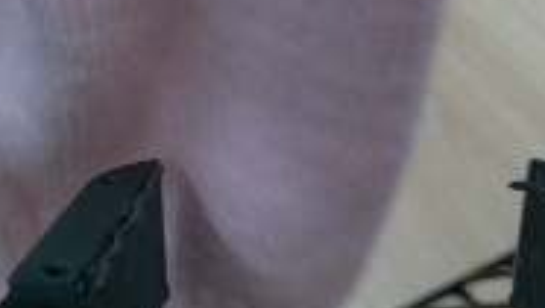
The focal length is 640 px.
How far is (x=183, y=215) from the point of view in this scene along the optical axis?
13.5 cm

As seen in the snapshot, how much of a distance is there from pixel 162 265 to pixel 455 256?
212 mm

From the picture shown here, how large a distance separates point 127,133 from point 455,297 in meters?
0.192

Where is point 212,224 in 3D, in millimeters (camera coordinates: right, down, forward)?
(-12, 14, 131)

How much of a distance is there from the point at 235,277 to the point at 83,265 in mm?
64

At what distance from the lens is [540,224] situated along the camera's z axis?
95 millimetres

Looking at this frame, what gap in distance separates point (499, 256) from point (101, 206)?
0.793 feet

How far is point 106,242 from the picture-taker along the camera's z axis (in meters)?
0.078

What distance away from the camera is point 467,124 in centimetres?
34.2

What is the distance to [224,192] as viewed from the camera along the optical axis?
5.02 inches

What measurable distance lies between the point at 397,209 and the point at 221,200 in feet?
0.633

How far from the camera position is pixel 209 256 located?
134 mm

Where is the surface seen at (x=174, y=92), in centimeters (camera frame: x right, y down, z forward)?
(-2.0, -1.2, 12.9)

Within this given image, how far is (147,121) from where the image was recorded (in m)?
0.133

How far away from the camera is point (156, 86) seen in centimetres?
12.9

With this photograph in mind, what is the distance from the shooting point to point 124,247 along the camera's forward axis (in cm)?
8.2

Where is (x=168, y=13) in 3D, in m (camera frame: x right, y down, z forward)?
(-0.019, -0.027, 0.121)
